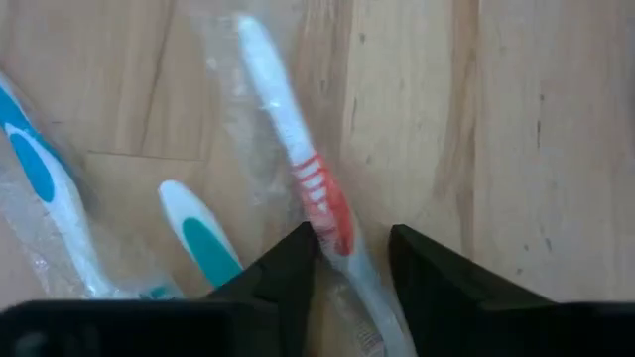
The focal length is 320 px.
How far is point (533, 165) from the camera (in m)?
0.100
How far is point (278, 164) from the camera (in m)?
0.099
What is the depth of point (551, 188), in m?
0.099
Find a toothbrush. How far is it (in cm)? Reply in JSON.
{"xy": [331, 217], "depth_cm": 9.1}
